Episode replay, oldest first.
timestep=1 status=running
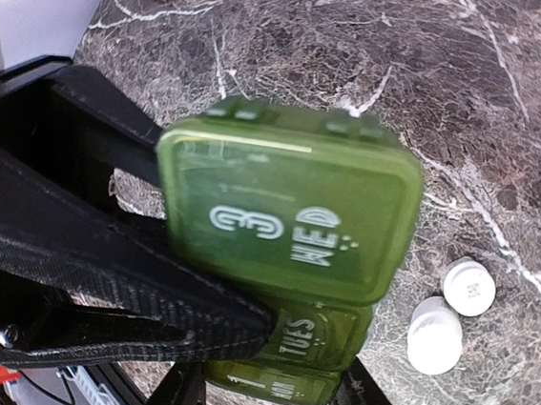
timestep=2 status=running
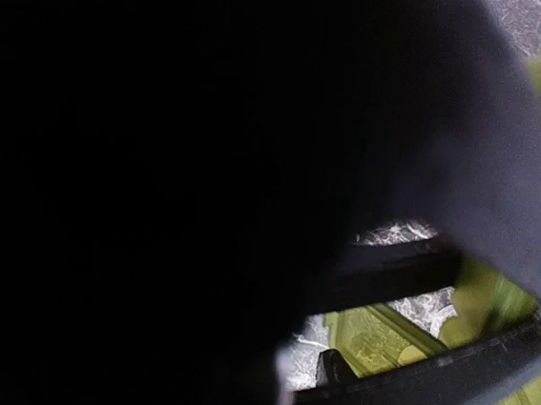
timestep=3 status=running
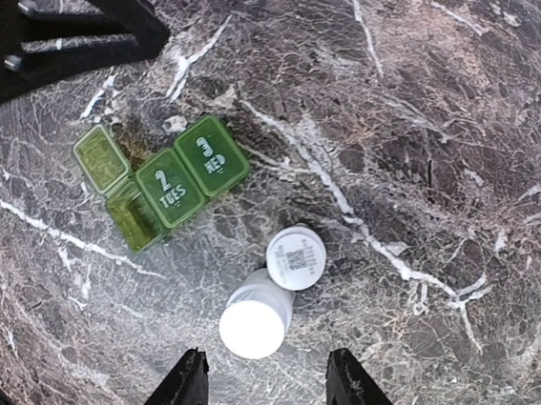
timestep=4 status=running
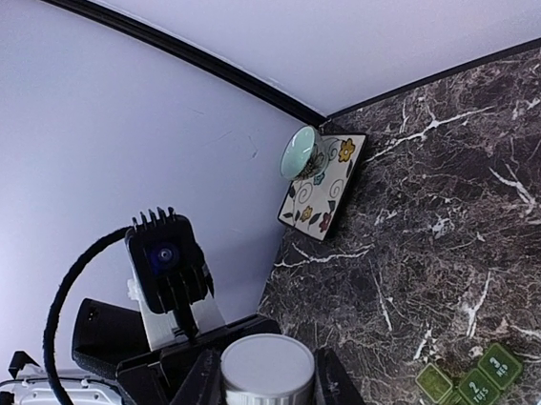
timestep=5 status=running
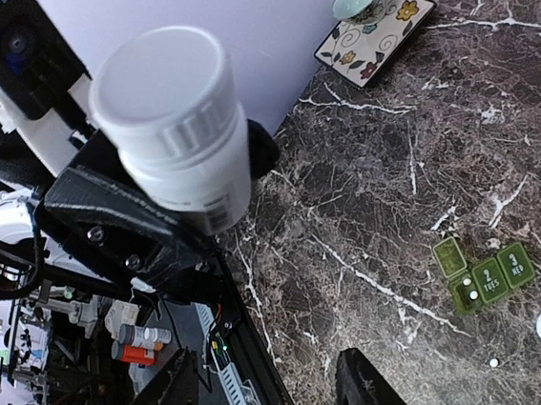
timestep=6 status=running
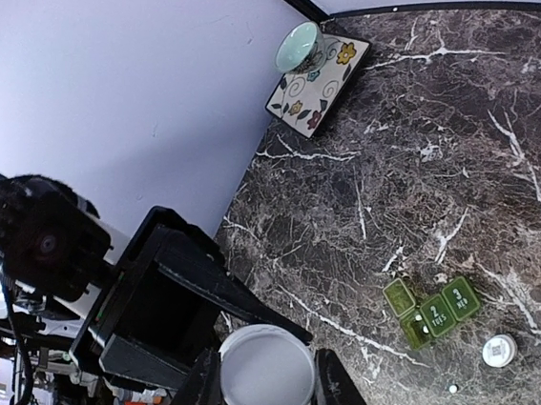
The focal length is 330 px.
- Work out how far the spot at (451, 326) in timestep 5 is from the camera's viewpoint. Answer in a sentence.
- The spot at (451, 326) in timestep 5 is at a depth of 291mm.
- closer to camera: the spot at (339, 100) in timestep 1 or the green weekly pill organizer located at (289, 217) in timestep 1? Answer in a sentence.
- Between the spot at (339, 100) in timestep 1 and the green weekly pill organizer located at (289, 217) in timestep 1, the one that comes first in depth is the green weekly pill organizer located at (289, 217) in timestep 1.
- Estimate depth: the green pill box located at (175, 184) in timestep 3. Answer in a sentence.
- Measured from the camera, the green pill box located at (175, 184) in timestep 3 is 173mm away.
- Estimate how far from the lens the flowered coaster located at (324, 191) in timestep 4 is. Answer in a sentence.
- The camera is separated from the flowered coaster located at (324, 191) in timestep 4 by 622mm.
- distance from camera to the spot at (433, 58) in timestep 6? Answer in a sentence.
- The z-distance from the camera to the spot at (433, 58) in timestep 6 is 404mm.
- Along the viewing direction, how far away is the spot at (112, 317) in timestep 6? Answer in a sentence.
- The spot at (112, 317) in timestep 6 is at a depth of 137mm.
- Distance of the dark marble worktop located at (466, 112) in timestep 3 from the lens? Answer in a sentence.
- The dark marble worktop located at (466, 112) in timestep 3 has a depth from the camera of 178mm.
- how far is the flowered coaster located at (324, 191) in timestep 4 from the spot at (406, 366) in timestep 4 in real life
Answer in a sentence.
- Measured in 3D, the distance from the spot at (406, 366) in timestep 4 to the flowered coaster located at (324, 191) in timestep 4 is 369mm.
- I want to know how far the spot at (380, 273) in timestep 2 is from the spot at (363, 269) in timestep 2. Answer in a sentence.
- The distance separating the spot at (380, 273) in timestep 2 and the spot at (363, 269) in timestep 2 is roughly 4mm.
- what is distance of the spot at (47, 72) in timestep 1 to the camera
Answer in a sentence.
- The range from the camera to the spot at (47, 72) in timestep 1 is 73mm.
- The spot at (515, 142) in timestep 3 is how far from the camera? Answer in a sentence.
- From where the picture was taken, the spot at (515, 142) in timestep 3 is about 174mm away.
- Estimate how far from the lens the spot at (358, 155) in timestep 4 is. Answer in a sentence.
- From where the picture was taken, the spot at (358, 155) in timestep 4 is about 552mm away.
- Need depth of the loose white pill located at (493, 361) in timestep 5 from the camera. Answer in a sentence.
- From where the picture was taken, the loose white pill located at (493, 361) in timestep 5 is about 240mm away.
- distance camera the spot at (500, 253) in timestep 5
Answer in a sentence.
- The depth of the spot at (500, 253) in timestep 5 is 258mm.
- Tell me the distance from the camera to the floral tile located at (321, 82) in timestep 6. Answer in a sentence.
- The z-distance from the camera to the floral tile located at (321, 82) in timestep 6 is 585mm.
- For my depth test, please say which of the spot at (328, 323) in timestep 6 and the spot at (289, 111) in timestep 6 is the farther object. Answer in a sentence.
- Seen from the camera, of the spot at (328, 323) in timestep 6 and the spot at (289, 111) in timestep 6 the further one is the spot at (289, 111) in timestep 6.
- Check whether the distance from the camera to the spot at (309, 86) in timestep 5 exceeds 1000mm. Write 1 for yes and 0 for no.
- 0
